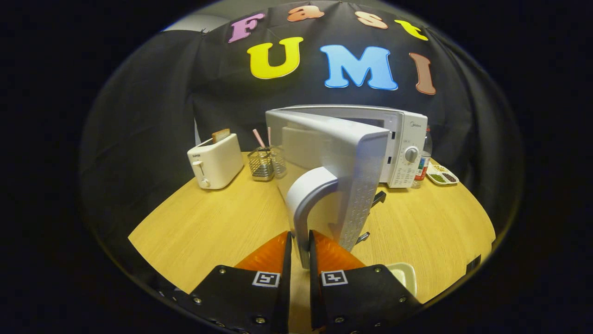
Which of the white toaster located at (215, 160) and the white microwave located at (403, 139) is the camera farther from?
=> the white toaster
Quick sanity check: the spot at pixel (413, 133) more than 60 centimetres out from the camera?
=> nope
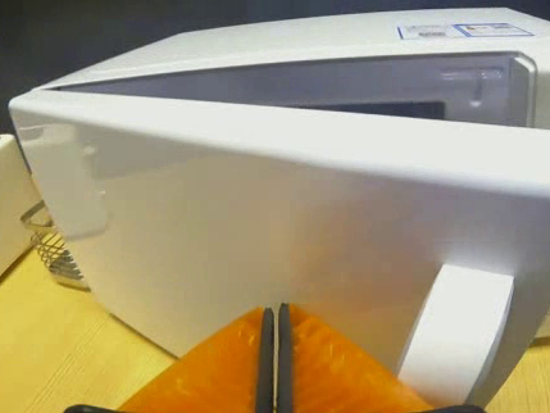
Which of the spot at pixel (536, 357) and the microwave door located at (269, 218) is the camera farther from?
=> the spot at pixel (536, 357)
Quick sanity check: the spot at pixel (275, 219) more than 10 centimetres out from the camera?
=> yep
